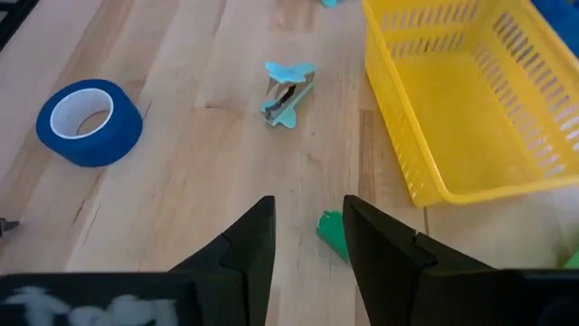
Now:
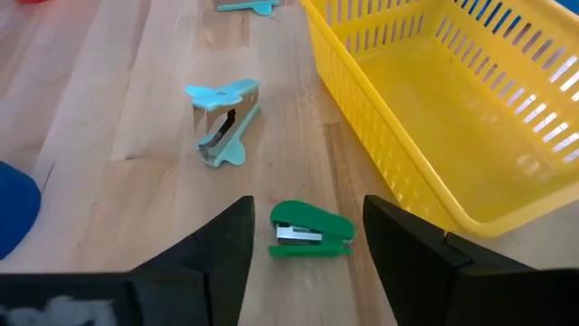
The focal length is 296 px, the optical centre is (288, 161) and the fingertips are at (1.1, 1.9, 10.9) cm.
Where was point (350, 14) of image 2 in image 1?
[402, 25]
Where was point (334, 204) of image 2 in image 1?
[356, 172]
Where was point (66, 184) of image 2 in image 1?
[160, 117]
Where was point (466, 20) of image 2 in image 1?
[498, 47]
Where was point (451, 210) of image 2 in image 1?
[437, 185]
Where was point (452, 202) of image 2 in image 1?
[439, 180]
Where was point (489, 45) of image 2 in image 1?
[511, 72]
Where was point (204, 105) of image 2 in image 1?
[277, 79]
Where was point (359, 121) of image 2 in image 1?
[388, 113]
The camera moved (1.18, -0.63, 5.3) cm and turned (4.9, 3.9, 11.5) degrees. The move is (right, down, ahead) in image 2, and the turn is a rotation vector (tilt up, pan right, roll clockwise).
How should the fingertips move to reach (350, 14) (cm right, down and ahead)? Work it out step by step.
Match in image 1: (402, 25)
Lens distortion: small
With the camera's turn undone = (402, 25) rotated by (-4.9, -3.9, -11.5) degrees = (351, 40)
Parallax in y = 40 - 14 = 26 px
Pixels from centre = 40 - 161 = -121 px
Depth = (focal length * move down - pixels from centre * move ahead) / parallax = (296 * (-0.63) - (-121) * 5.3) / 26 = (-186.48 - (-641.3)) / 26 = 454.82 / 26 = 17.5 cm
Right of the camera = (x - centre x) * depth / focal length = (350 - 288) * 17.5 / 296 = 3.7 cm
Down from the camera = (y - centre y) * depth / focal length = (14 - 161) * 17.5 / 296 = -8.7 cm
From the fingertips = (right, down, depth) - fingertips = (3.7, -8.7, 17.5) - (1.1, 1.9, 10.9) = (2.6, -10.6, 6.6) cm
Between the fingers? no
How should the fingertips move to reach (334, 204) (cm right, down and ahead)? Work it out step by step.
Match in image 1: (356, 172)
Lens distortion: small
With the camera's turn undone = (356, 172) rotated by (-4.9, -3.9, -11.5) degrees = (339, 185)
Parallax in y = 185 - 204 = -19 px
Pixels from centre = 185 - 161 = 24 px
Depth = (focal length * move down - pixels from centre * move ahead) / parallax = (296 * (-0.63) - 24 * 5.3) / (-19) = (-186.48 - 127.2) / (-19) = -313.68 / (-19) = 16.5 cm
Right of the camera = (x - centre x) * depth / focal length = (334 - 288) * 16.5 / 296 = 2.6 cm
Down from the camera = (y - centre y) * depth / focal length = (204 - 161) * 16.5 / 296 = 2.4 cm
From the fingertips = (right, down, depth) - fingertips = (2.6, 2.4, 16.5) - (1.1, 1.9, 10.9) = (1.5, 0.5, 5.6) cm
Between the fingers? no
